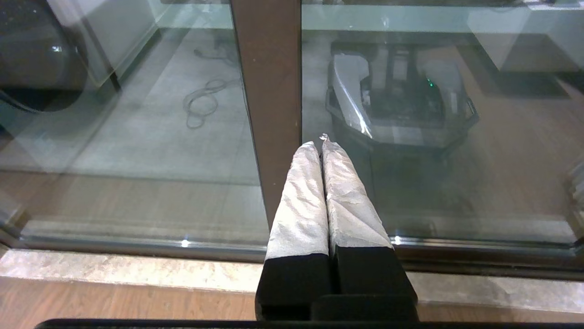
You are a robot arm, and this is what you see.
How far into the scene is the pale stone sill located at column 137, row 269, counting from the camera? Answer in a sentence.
The range from the camera to the pale stone sill located at column 137, row 269 is 33.1 inches.
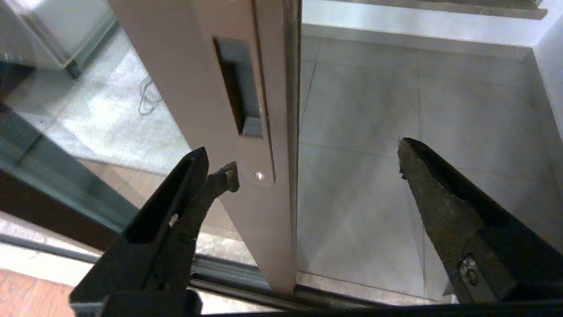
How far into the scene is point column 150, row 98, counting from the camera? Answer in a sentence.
The range from the camera to point column 150, row 98 is 63.0 inches.
